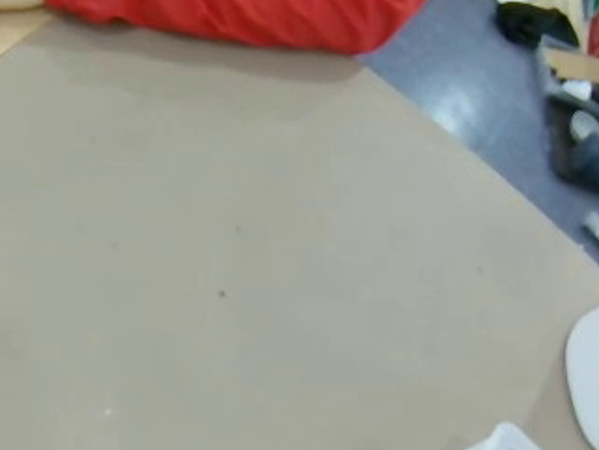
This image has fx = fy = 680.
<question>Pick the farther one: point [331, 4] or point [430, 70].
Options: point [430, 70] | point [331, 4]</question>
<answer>point [430, 70]</answer>
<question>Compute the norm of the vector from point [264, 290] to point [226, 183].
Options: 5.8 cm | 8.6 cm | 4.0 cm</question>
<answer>8.6 cm</answer>
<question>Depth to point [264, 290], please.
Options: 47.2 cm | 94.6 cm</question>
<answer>47.2 cm</answer>
